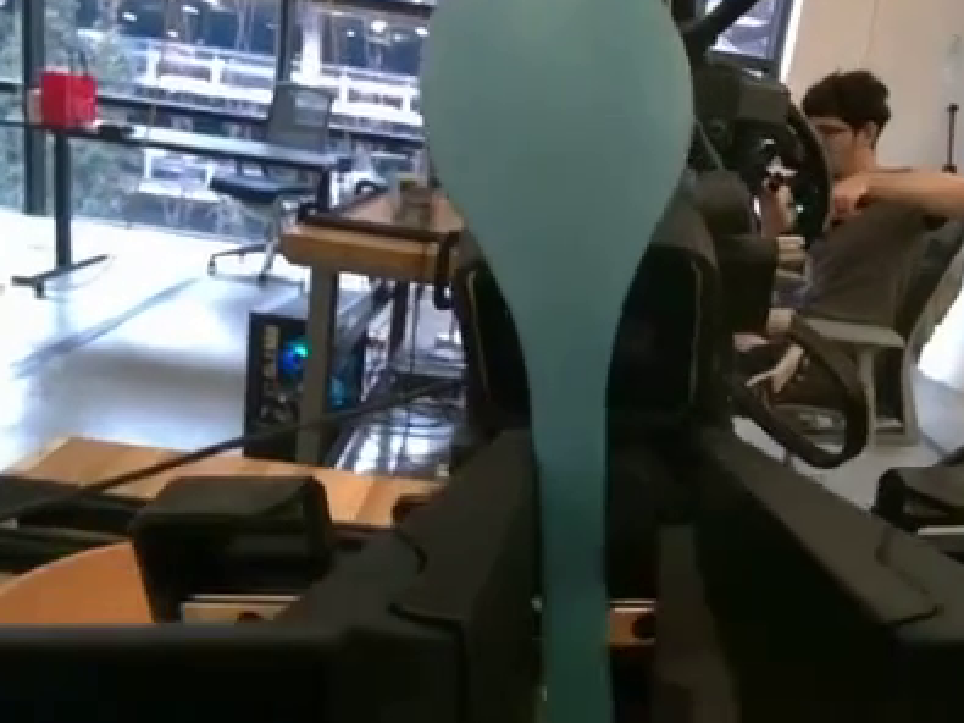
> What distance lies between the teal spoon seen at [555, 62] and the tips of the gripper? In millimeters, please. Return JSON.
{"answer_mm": 54}
